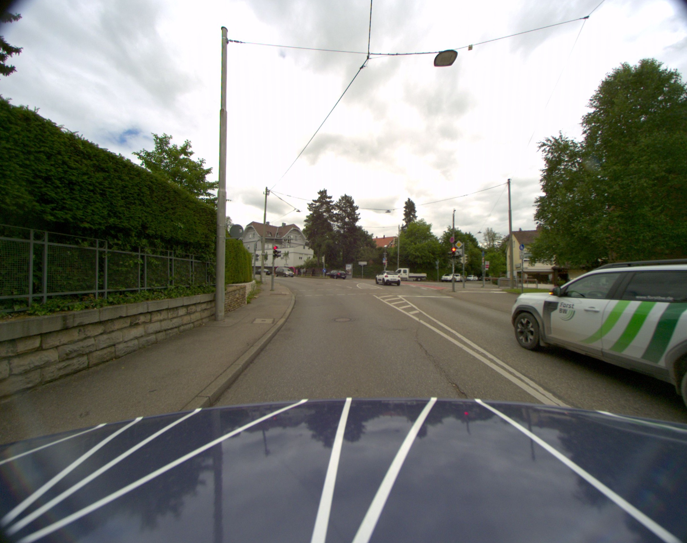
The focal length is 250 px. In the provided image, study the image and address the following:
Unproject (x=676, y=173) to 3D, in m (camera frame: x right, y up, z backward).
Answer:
(13.15, 3.83, -9.55)

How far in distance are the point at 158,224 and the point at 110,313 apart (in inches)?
73.0

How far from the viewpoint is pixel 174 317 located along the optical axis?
554 cm

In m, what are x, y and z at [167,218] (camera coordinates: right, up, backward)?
(-3.62, 1.09, -5.28)

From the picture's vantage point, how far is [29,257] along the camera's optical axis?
319cm

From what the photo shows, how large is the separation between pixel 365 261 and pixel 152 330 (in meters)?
42.9

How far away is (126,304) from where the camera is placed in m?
4.49

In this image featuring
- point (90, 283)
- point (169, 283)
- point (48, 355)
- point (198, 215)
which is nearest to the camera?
point (48, 355)

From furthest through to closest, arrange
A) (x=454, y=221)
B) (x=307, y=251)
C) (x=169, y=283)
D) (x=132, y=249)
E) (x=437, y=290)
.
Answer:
(x=307, y=251), (x=437, y=290), (x=454, y=221), (x=169, y=283), (x=132, y=249)

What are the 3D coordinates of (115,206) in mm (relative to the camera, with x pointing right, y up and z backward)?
(-3622, 1034, -4100)

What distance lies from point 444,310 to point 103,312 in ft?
33.0

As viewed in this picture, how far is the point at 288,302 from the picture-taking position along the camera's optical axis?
1269 centimetres

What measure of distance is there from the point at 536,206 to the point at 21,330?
18.3 meters

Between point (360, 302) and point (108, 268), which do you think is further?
point (360, 302)

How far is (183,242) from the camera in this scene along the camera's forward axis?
5.88m

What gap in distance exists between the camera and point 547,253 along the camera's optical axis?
12200 millimetres

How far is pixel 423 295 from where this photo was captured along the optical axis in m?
16.0

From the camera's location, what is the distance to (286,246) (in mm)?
74632

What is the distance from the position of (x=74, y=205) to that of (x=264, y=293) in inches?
518

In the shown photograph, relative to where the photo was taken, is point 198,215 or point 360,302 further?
point 360,302

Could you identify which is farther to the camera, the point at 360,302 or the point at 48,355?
the point at 360,302

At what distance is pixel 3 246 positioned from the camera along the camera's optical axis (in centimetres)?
296

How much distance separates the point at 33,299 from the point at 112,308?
108 centimetres
